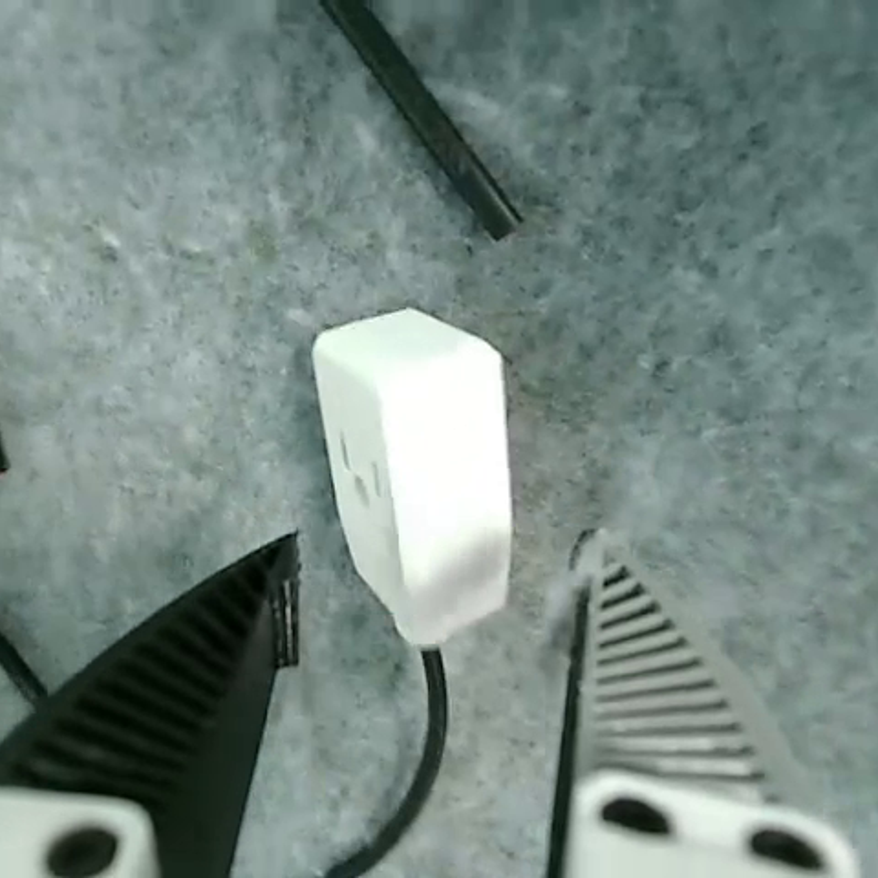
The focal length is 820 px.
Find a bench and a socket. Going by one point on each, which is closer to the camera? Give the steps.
Bench: pixel (706, 366), depth ≈ 14.2 cm
Socket: pixel (410, 458), depth ≈ 11.8 cm
Depths: 11.8 < 14.2
Closer to the camera: socket
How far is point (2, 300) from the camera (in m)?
0.155
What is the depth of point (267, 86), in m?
0.136
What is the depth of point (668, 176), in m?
0.133
